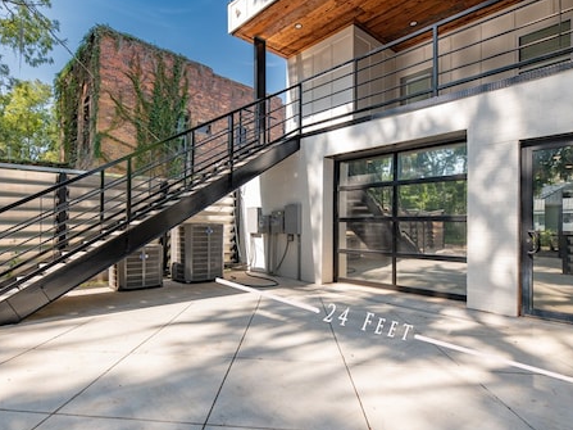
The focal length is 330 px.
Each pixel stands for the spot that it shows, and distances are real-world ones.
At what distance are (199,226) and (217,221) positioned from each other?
5.36 ft

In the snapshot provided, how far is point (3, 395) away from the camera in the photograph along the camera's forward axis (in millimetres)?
1928

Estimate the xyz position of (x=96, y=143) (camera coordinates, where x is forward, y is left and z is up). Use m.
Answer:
(10.10, 6.02, 2.25)

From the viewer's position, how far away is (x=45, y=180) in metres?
5.21

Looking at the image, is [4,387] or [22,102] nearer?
[4,387]

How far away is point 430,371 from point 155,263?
4.54m

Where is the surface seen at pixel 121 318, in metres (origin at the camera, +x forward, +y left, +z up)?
(3.71, 1.96, -1.23)

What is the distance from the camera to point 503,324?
3.86m

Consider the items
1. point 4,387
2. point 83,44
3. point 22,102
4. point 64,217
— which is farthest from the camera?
point 22,102

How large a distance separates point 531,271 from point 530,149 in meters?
1.45

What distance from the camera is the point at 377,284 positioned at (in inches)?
227

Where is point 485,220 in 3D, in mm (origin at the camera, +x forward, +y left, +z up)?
(4404, -2497, -79)

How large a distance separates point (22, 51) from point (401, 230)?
950 centimetres

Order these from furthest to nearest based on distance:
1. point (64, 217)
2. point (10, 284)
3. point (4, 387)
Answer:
point (64, 217) > point (10, 284) > point (4, 387)

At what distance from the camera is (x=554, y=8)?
6458mm

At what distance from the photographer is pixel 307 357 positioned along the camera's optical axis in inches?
108

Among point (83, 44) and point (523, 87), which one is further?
point (83, 44)

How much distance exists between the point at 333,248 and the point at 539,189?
314 cm

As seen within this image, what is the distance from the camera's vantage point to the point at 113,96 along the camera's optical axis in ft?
34.6

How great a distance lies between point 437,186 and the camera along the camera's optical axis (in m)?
5.18

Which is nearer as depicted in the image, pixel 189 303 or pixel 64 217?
pixel 189 303

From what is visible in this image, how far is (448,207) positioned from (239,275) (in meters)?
4.14

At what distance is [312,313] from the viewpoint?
410cm
